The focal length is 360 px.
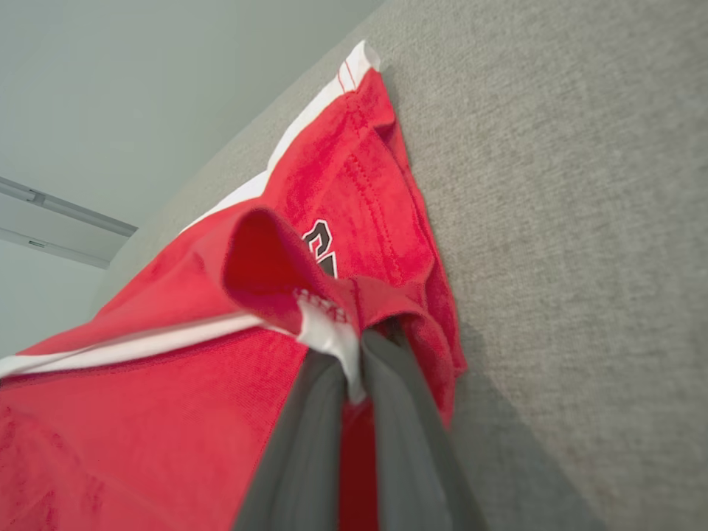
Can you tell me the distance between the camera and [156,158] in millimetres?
767

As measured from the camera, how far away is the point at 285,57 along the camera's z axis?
0.558m

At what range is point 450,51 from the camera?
14.0 cm

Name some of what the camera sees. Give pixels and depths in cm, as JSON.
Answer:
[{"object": "garment", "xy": [168, 397], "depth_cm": 17.0}]

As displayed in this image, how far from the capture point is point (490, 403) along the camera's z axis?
88 millimetres

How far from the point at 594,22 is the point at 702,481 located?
114mm

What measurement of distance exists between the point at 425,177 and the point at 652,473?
96 mm

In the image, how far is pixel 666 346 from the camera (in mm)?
70

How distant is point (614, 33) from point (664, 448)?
0.101 m

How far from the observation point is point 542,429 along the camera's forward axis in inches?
3.11

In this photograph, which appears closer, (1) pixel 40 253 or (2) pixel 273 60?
(2) pixel 273 60

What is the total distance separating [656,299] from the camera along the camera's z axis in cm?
7.3

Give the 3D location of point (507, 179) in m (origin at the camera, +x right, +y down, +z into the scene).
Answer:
(0.043, -0.024, 0.104)

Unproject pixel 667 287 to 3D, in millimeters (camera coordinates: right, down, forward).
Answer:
(62, 4, 72)

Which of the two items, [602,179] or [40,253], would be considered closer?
[602,179]

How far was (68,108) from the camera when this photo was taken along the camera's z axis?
2.117 ft

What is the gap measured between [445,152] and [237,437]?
13.1 centimetres
